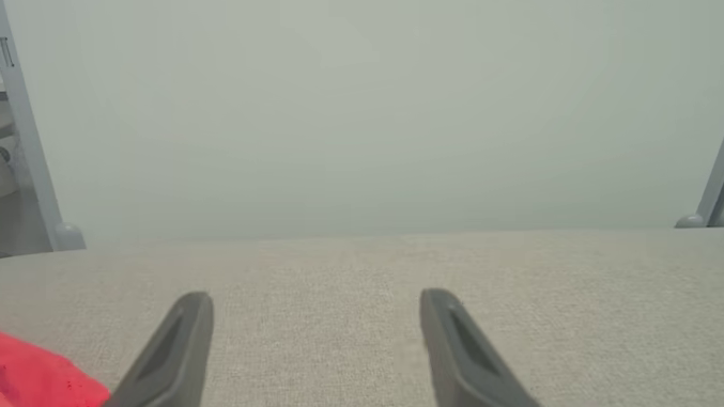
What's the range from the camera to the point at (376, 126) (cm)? 72.6 cm
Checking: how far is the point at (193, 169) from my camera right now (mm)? 726 mm
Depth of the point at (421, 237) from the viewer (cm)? 46.6 cm
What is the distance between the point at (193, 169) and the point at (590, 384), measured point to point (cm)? 58.6 cm
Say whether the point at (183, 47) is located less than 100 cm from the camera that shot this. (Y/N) Y
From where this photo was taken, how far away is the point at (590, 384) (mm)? 287 mm
